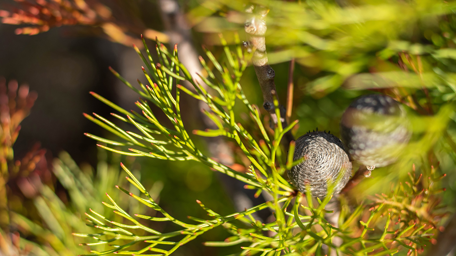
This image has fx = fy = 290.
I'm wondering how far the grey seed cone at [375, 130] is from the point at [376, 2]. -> 6.8 cm
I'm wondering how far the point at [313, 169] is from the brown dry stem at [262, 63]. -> 3.6 cm
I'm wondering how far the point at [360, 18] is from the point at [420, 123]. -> 5.0 cm
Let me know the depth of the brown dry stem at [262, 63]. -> 9.0 cm
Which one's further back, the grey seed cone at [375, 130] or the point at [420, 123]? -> the point at [420, 123]
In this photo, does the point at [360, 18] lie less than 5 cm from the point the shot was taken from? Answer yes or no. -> no
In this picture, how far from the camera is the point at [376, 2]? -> 11.8 cm
